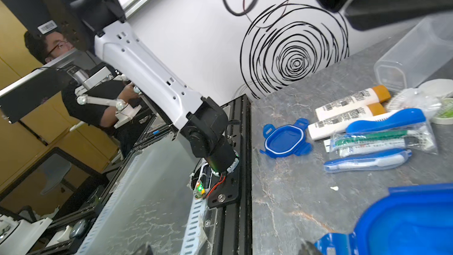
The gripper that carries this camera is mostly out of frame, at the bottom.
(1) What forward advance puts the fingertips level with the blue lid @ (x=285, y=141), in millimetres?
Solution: It's 316 millimetres.
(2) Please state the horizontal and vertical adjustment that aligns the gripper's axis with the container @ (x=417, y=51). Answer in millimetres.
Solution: Shift 321 millimetres right and 54 millimetres up.
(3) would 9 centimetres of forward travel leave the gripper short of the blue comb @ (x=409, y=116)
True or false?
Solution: True.
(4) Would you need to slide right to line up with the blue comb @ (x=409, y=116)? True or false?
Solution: True.
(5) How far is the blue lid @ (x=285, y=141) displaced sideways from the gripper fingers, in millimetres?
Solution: 121 millimetres right.
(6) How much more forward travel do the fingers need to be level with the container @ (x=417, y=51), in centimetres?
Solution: Approx. 30.8 centimetres.
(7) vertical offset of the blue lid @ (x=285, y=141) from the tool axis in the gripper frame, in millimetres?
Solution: You'd move 112 millimetres down.
